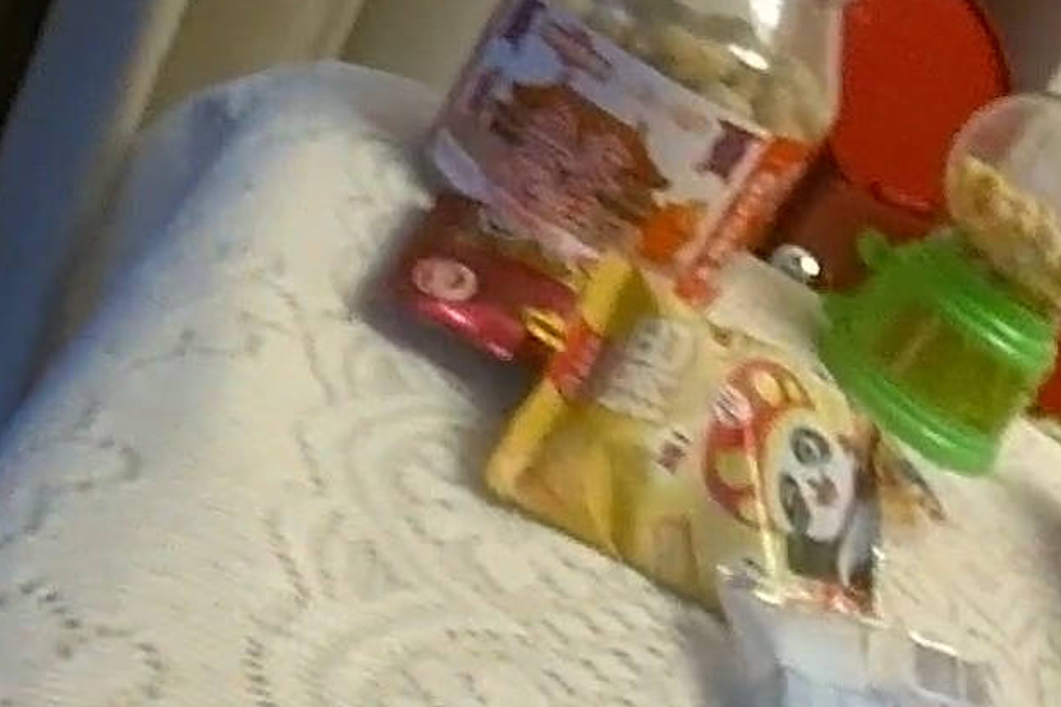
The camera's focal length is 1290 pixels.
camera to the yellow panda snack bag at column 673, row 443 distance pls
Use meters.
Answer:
Roughly 0.297 m.
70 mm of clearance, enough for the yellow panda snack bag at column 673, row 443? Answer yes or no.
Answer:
No.
